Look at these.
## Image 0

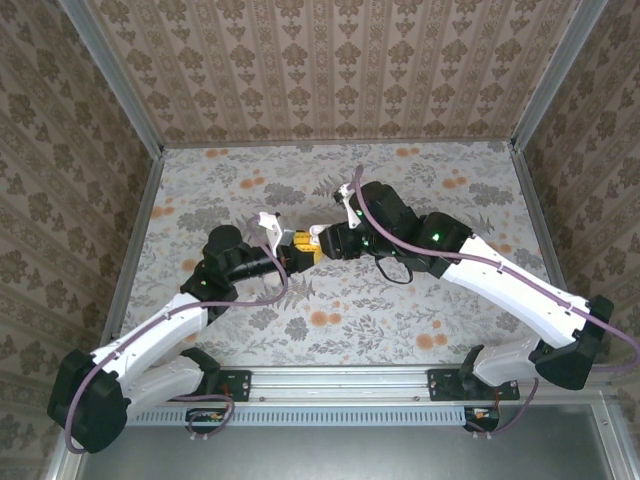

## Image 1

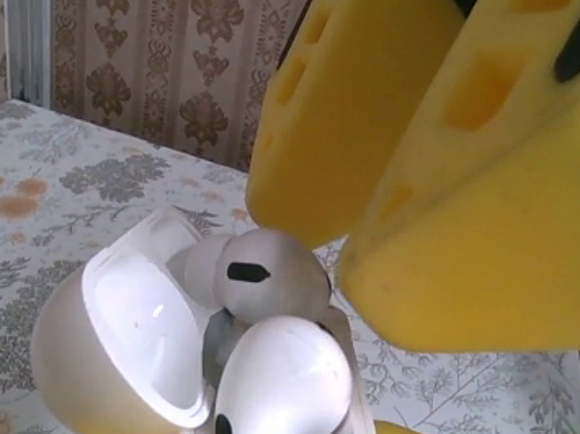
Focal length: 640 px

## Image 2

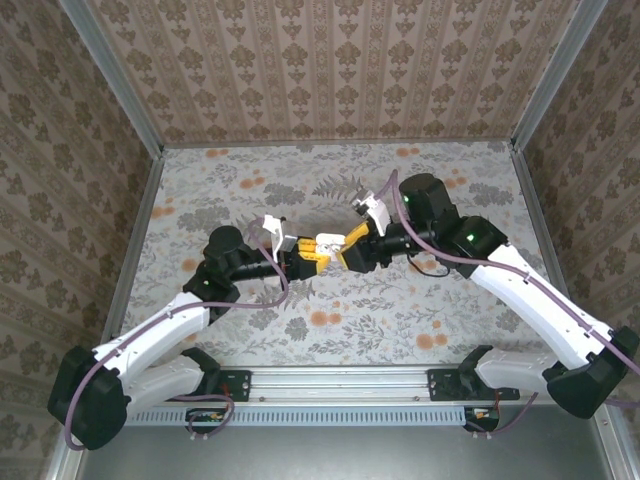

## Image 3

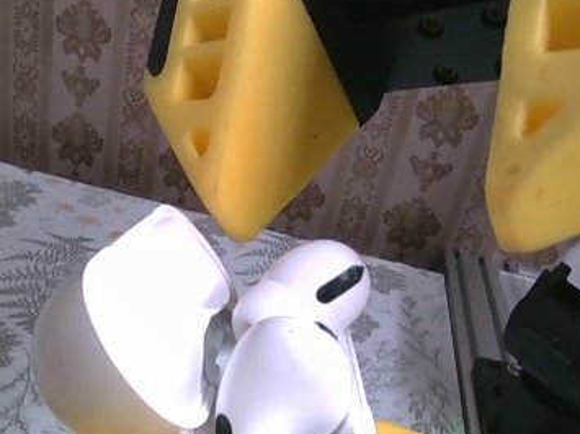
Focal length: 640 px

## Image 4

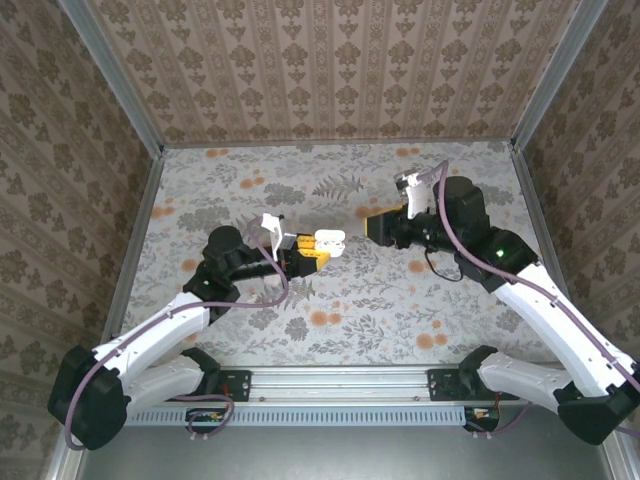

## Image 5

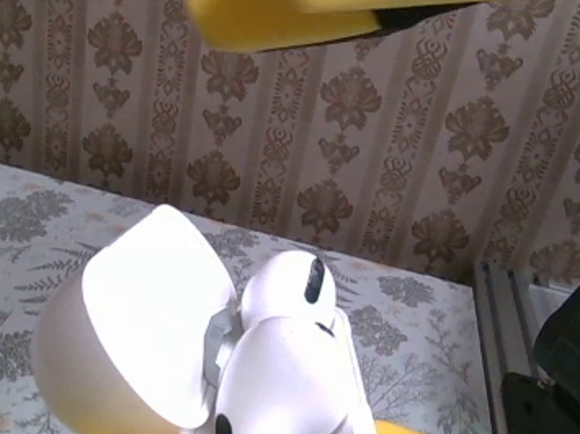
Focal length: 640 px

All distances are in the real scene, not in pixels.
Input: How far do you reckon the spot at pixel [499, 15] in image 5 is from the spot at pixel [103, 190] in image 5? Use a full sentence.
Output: The actual distance between the spot at pixel [499, 15] in image 5 and the spot at pixel [103, 190] in image 5 is close to 51.4 cm.
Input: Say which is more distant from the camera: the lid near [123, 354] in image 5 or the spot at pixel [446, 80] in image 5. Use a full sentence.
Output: Ranking the lid near [123, 354] in image 5 and the spot at pixel [446, 80] in image 5 by depth, the farther comes out as the spot at pixel [446, 80] in image 5.
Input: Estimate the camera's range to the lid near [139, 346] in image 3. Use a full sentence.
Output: Seen from the camera, the lid near [139, 346] in image 3 lies at a depth of 6.5 cm.
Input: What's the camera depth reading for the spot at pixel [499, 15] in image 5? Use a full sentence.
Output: Relative to the camera, the spot at pixel [499, 15] in image 5 sits at a depth of 65.2 cm.
